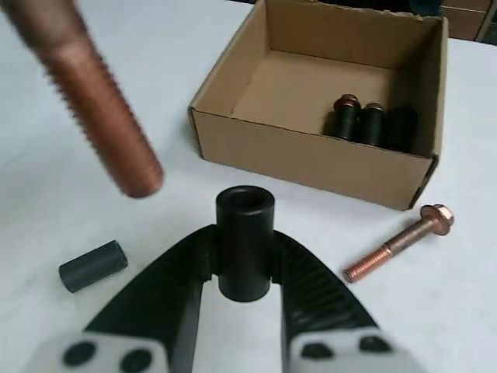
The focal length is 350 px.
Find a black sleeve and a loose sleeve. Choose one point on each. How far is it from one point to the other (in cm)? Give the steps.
Black sleeve: at (244, 239), depth: about 11.6 cm
Loose sleeve: at (92, 265), depth: about 20.0 cm
Offset in the image plane: about 9.3 cm
Depth offset = 20.0 - 11.6 = 8.4 cm
Total distance = sqrt(offset in the image plane^2 + depth offset^2) = sqrt(9.3^2 + 8.4^2) = 12.5 cm
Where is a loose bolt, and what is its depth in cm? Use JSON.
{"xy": [401, 239], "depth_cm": 20.9}
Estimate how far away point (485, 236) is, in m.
0.218
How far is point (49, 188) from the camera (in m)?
0.254
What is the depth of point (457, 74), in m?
0.310
